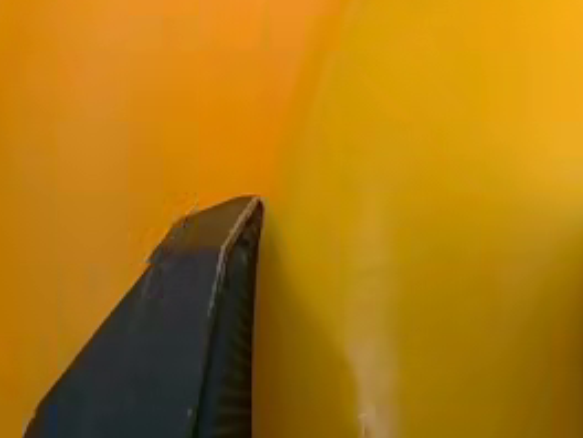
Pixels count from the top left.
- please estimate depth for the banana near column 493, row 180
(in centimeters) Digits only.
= 8.2
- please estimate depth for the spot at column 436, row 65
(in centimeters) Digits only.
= 8.5
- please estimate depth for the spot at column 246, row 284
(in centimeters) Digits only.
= 8.3
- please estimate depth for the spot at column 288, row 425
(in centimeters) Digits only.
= 8.4
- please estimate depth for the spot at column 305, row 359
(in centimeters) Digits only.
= 8.3
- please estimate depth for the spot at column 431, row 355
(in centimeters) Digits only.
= 8.0
